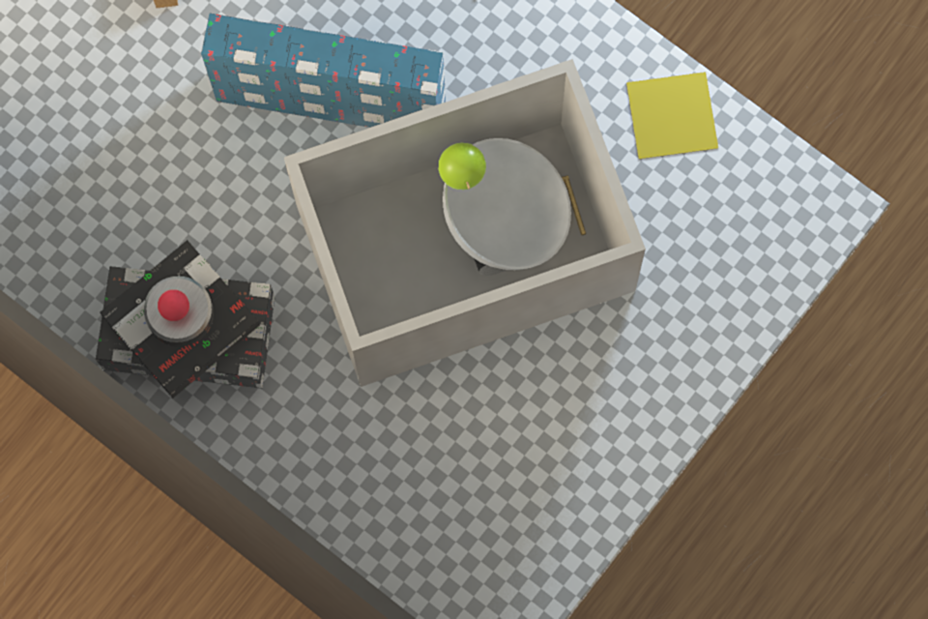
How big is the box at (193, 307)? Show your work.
True size: about 14.5 cm
Endpoints: (136, 355), (224, 281)
Size in pixels = sqrt((224 - 136)^2 + (355 - 281)^2) = 115 px
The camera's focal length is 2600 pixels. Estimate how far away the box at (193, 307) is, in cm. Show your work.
Distance = focal length * true size / size in pixels = 2600 * 14.5 / 115 = 327.8 cm
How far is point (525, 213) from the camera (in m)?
3.38
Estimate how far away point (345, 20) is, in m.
3.49
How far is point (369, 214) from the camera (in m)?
3.42
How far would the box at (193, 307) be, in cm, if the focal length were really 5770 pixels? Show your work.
Distance = focal length * true size / size in pixels = 5770 * 14.5 / 115 = 727.5 cm
